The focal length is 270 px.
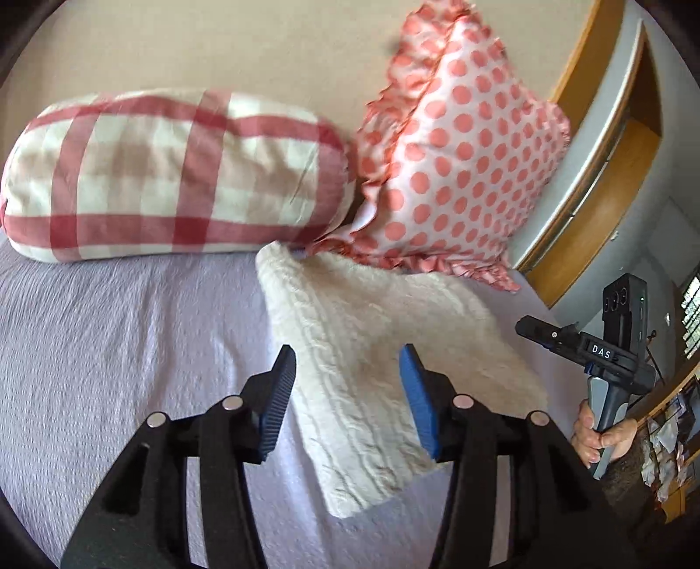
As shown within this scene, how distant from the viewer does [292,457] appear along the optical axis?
0.509 ft

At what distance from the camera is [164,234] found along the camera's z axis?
195 millimetres

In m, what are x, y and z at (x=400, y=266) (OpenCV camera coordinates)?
(0.078, -0.029, 0.395)

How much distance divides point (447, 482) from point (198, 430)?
0.699 ft

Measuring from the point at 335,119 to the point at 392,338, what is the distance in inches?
12.10

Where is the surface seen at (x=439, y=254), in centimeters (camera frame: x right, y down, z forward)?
(15.3, -5.3, 42.8)

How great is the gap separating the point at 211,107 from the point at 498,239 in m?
0.509

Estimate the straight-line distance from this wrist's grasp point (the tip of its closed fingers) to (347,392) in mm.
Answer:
40

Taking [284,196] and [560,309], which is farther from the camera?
[560,309]

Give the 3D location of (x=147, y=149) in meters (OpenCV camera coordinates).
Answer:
(-0.166, -0.112, 0.154)

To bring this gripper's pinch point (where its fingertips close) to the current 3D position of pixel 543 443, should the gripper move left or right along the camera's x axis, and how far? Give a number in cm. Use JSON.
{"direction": "right", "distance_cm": 5.6}

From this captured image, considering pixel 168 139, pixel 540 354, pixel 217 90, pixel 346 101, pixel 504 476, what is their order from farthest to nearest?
pixel 540 354 > pixel 346 101 > pixel 217 90 > pixel 504 476 > pixel 168 139

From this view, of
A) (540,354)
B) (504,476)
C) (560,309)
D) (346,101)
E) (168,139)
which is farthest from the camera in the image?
(560,309)

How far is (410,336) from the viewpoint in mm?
214

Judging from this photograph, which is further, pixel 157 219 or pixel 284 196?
pixel 284 196

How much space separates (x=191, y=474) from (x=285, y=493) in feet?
0.207

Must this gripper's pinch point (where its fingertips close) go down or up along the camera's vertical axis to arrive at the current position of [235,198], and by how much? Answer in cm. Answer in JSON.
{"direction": "up", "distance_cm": 11.1}

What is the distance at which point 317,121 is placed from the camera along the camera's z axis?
0.818 feet

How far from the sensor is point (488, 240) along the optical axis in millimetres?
440

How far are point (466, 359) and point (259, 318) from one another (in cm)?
19.2

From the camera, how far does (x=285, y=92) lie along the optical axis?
28.0cm

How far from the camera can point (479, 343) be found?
0.247 metres

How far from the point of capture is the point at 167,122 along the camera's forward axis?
0.162 metres

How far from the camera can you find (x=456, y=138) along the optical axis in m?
0.289

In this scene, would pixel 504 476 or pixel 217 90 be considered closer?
pixel 504 476

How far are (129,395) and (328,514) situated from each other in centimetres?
15.8

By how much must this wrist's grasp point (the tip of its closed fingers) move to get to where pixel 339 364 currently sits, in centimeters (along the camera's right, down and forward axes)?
(-0.5, 1.6, 3.6)
